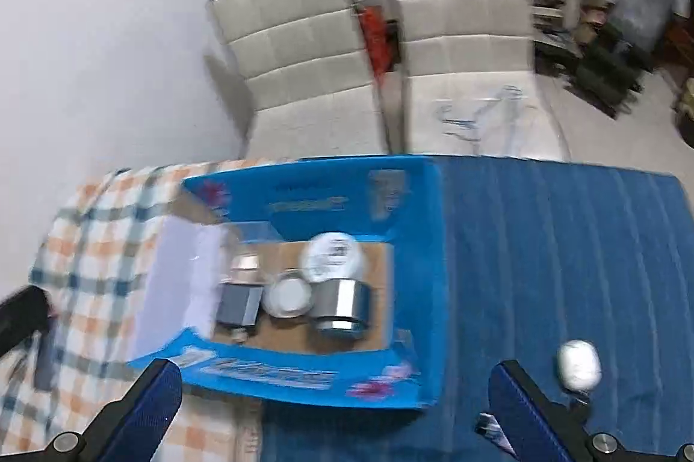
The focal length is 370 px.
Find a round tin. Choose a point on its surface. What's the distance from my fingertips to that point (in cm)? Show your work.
Where the fingertips would meet: pixel (336, 358), depth ≈ 12.9 cm
Round tin: pixel (286, 296), depth ≈ 44.6 cm
Forward = object depth − fingertip depth = 44.6 − 12.9 = 31.7 cm
Right of the fingertips ≈ -5.7 cm
Down from the fingertips ≈ 1.2 cm
Distance = √(forward² + right² + down²) = √(31.7² + (-5.7)² + 1.2²) = 32.2 cm
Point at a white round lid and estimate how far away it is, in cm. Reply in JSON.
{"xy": [334, 255], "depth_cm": 42.7}
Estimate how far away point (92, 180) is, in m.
0.70
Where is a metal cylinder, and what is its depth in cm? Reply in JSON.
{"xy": [343, 305], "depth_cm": 37.3}
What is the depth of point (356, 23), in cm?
87.5
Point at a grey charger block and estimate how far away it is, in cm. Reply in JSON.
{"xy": [236, 302], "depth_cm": 44.5}
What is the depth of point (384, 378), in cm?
33.9
